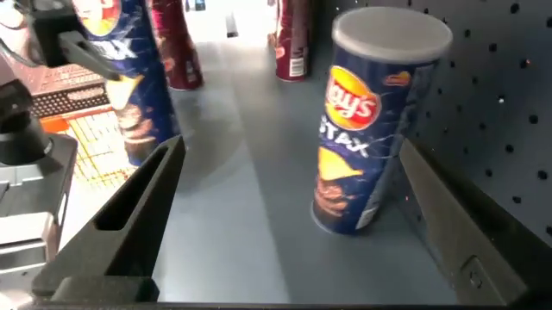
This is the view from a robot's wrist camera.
The held can seen at 128,77 — depth? Don't use digits.
twenty-five centimetres

How far is it from the held can seen at 128,77 over to the point at 50,58? Don't use digits.
ten centimetres

Compute the depth of the point at 100,116 in camera coordinates. Don't use digits.
sixty-six centimetres

Does the point at 189,121 appear deeper in the image than the point at 50,58? Yes or no?
yes

